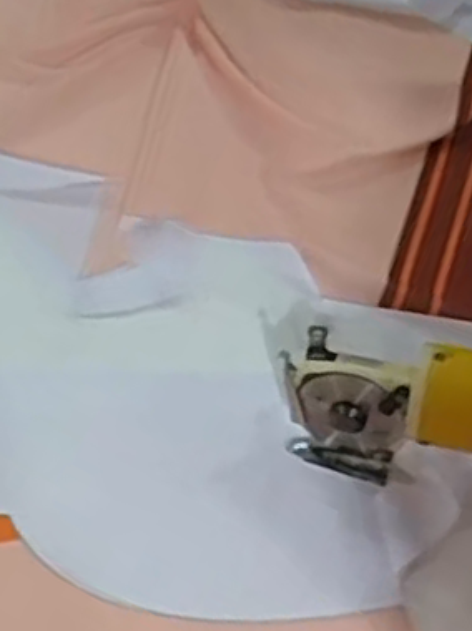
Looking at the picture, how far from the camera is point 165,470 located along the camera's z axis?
653mm

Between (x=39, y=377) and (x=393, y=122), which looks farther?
(x=393, y=122)

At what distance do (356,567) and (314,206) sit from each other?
251 mm

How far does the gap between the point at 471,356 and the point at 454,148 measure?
0.22 metres

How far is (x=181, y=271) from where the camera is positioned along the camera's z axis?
0.69 meters

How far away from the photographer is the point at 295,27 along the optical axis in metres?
0.77

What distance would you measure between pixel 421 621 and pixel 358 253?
247mm

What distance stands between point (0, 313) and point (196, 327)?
0.14 meters

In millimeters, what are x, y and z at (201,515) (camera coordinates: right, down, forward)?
(-23, 130, 642)

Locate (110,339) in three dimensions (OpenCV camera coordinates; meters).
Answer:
(-0.087, 0.017, 0.673)

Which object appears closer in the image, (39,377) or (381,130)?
(39,377)

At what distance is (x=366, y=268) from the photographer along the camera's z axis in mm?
696

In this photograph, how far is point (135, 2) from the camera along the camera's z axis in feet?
2.50

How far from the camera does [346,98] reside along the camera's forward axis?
2.440 ft

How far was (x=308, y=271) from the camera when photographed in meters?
0.69

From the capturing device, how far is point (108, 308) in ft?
2.23

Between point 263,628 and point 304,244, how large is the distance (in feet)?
0.85

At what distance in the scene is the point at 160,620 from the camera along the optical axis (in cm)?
59.6

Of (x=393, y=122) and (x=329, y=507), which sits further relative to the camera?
(x=393, y=122)

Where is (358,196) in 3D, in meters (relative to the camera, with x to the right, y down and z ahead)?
(0.086, -0.085, 0.718)

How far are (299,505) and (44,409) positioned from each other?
0.594 ft
